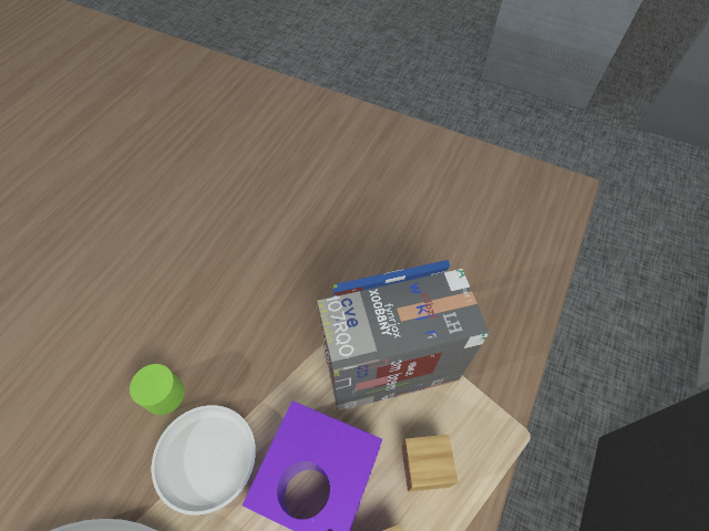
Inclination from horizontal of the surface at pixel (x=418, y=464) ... 0°
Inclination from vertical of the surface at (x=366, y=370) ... 0°
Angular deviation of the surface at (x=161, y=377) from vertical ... 90°
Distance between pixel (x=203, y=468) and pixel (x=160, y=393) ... 75 millimeters
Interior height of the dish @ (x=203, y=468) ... 11 millimeters
